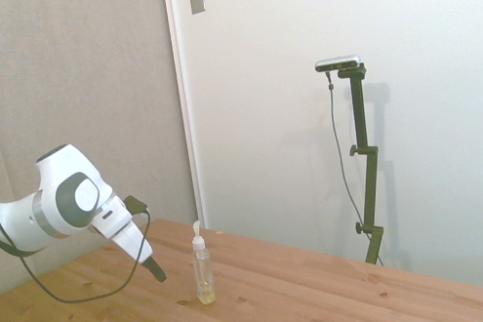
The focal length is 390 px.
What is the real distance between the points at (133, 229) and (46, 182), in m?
0.174
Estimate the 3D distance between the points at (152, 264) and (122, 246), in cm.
10.8
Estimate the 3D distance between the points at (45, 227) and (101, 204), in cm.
12.3
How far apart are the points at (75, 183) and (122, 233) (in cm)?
13.2
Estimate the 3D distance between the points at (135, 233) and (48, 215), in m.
0.162
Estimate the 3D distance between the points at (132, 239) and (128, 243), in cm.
1.0
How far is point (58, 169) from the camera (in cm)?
67.4
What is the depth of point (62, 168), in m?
0.679
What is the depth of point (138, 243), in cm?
73.1
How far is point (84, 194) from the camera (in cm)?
66.7
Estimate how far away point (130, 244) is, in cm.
72.4
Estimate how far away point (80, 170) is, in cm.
70.6
